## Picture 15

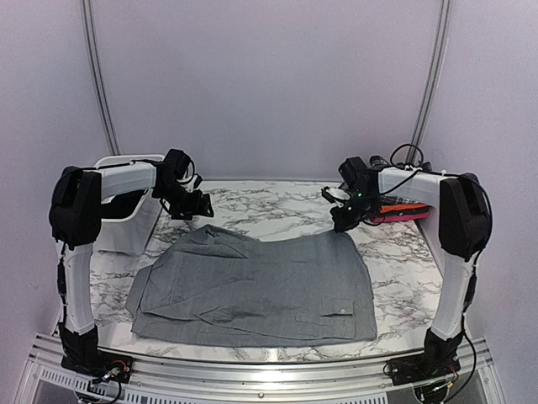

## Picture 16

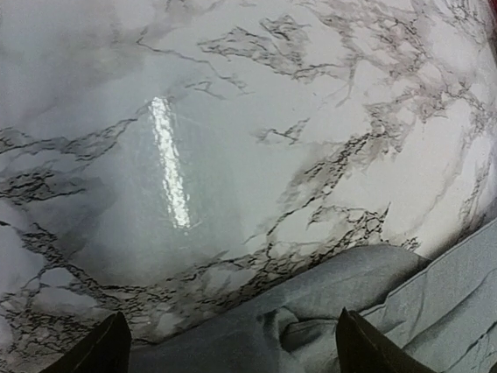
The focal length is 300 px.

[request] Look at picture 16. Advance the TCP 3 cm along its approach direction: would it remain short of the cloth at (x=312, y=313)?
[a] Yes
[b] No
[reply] [a] Yes
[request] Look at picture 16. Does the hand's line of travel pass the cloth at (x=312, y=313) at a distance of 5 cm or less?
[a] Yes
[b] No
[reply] [b] No
